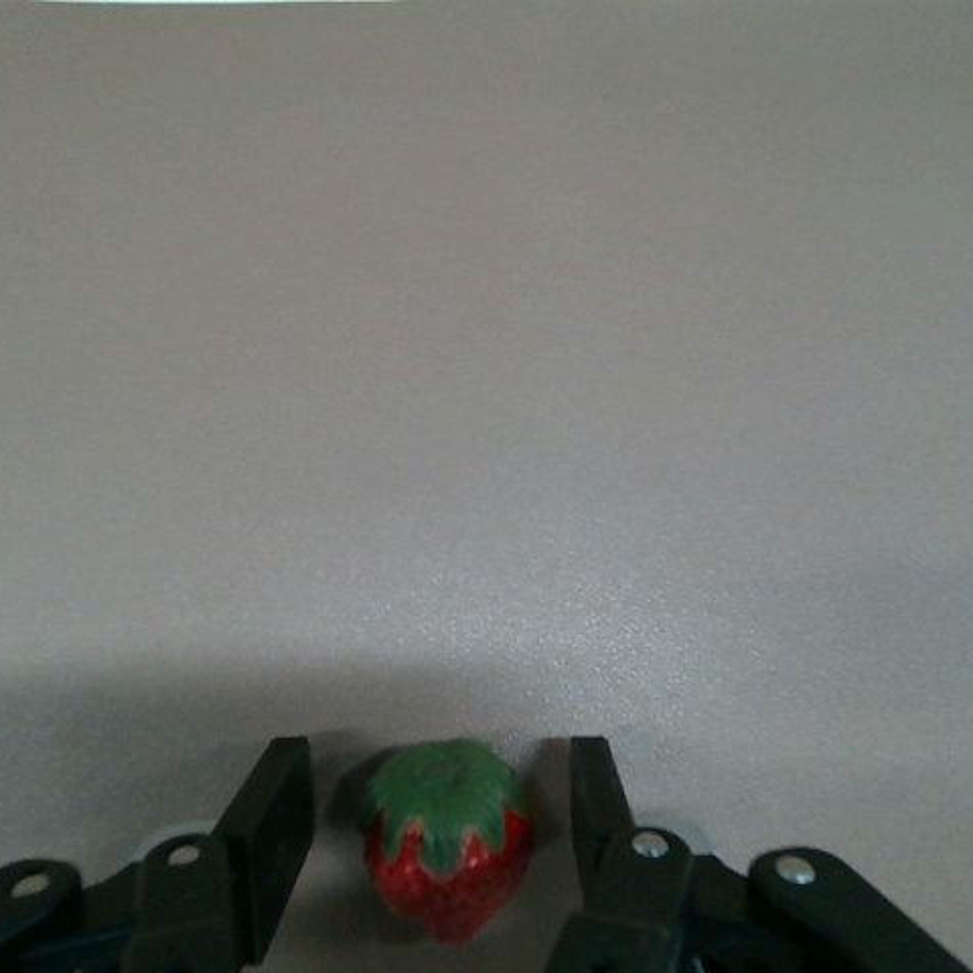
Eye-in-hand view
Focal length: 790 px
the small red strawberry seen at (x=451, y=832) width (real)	3.2 cm
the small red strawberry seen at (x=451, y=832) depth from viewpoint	13.4 cm
